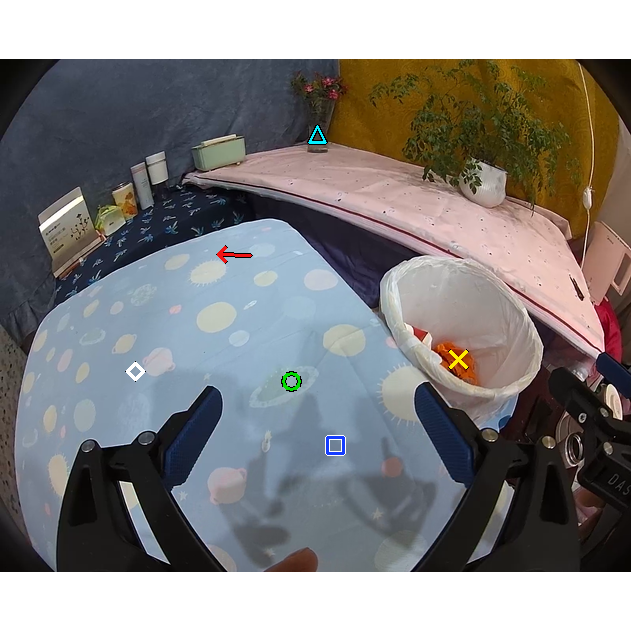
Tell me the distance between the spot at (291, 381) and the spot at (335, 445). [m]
Around 0.076 m
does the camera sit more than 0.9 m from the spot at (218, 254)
No
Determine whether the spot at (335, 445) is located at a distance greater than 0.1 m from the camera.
Yes
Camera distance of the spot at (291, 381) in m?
Around 0.232 m
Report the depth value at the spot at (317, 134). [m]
Around 0.890 m
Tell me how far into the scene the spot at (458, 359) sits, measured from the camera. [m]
Around 0.422 m
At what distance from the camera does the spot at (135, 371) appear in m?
Around 0.228 m
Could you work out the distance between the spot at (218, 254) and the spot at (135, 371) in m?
Around 0.242 m
